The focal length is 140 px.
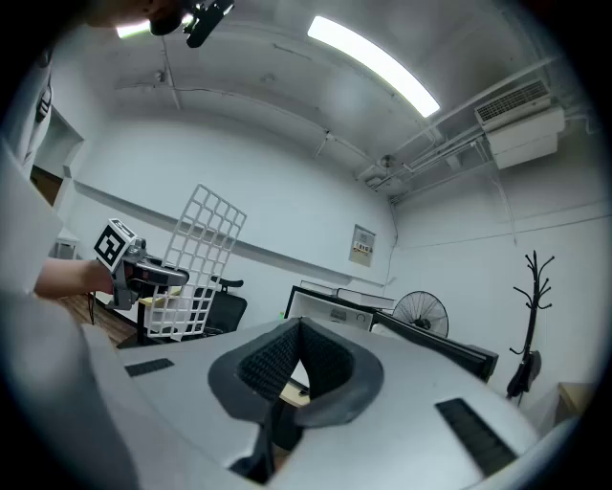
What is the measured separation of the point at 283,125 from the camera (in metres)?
1.588

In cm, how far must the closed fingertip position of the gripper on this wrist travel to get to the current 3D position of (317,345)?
3.1

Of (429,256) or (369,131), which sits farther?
(429,256)

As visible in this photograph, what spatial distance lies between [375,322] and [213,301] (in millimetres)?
1395

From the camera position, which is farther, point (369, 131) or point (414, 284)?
point (414, 284)

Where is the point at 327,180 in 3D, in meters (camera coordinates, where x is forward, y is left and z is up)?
(1.914, -0.334, 0.915)

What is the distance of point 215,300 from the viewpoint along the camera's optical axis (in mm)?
1238

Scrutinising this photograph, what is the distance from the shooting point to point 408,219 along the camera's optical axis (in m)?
2.083

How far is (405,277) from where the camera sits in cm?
185.8

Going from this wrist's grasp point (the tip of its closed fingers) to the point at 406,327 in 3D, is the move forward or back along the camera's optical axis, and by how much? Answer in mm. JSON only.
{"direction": "forward", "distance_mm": 169}

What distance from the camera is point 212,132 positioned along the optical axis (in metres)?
1.405

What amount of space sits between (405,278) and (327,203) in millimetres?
1593

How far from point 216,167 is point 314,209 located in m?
1.277

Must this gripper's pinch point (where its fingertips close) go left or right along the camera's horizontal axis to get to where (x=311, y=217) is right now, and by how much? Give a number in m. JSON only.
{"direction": "right", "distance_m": 0.099}

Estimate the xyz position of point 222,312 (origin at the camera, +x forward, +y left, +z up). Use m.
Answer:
(1.193, 0.773, -0.637)

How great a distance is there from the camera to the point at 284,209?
164.4 centimetres

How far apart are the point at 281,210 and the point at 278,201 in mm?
109

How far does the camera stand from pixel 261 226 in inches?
60.35

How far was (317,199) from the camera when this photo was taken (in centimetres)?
182.0

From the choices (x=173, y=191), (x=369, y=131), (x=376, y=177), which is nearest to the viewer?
(x=173, y=191)

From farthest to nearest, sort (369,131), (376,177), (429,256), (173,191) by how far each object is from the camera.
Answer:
(376,177) → (429,256) → (369,131) → (173,191)

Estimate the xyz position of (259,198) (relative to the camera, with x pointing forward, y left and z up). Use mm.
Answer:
(1554, 500, 531)

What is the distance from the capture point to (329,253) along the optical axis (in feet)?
5.890

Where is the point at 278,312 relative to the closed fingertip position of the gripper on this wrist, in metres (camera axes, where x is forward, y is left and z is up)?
(1.442, 0.279, -0.714)

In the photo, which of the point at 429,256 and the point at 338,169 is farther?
the point at 338,169

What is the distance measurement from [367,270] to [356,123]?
1.952 metres

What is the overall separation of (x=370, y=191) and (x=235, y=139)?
2.165 metres
